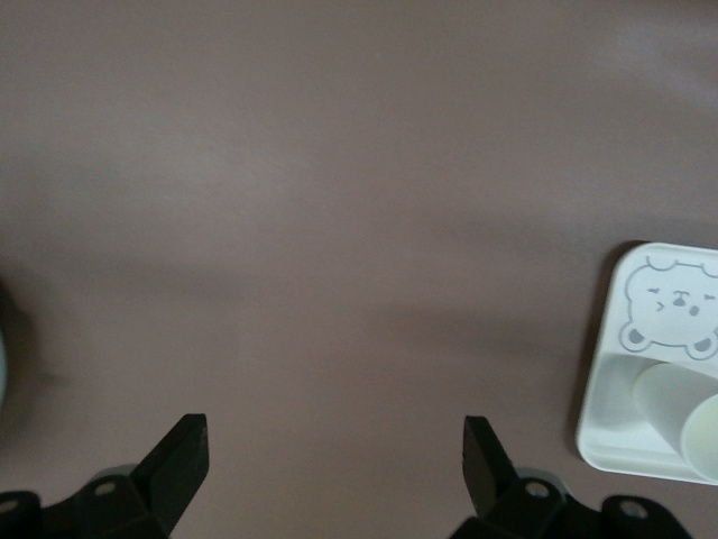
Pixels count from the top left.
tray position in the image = (604, 418)
